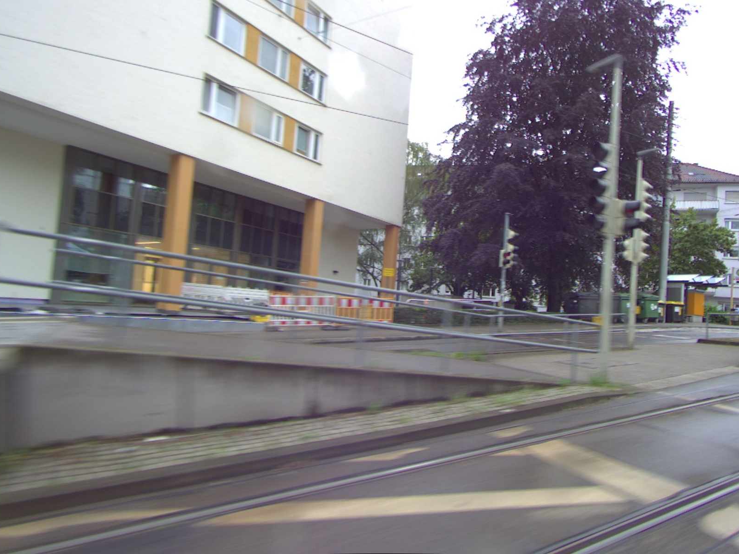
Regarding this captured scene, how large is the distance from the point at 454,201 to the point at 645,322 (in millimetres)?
10898

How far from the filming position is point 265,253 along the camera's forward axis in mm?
22588

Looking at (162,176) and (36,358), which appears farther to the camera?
(162,176)

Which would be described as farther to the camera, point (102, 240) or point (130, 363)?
point (102, 240)

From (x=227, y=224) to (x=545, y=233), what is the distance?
15.1 meters

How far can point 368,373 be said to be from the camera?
5030 mm

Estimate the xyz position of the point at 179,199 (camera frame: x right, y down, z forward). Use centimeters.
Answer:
(-653, -257, 1597)

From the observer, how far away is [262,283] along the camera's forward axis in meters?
23.2

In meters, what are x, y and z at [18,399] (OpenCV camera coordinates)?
(-2.73, 0.92, 3.66)

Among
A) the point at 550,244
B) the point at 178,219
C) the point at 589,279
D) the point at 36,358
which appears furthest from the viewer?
the point at 589,279

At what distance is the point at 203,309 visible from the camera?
889 inches

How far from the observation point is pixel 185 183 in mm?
16101

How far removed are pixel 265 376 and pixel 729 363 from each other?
10968 millimetres

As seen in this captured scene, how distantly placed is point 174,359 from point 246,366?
0.90 meters

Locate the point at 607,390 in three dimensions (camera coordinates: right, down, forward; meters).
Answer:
(3.78, 1.73, 7.04)

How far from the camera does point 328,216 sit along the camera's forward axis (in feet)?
78.0

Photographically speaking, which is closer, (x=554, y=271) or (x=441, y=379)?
(x=441, y=379)

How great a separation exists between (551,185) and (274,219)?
13.3 m

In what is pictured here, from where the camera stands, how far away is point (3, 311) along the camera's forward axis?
48.4ft

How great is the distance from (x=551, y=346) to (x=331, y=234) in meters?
16.0

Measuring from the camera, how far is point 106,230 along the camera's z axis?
17.0 metres

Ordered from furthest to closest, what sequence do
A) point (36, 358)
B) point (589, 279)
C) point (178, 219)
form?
point (589, 279)
point (178, 219)
point (36, 358)

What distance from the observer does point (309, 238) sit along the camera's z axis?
21.1 meters
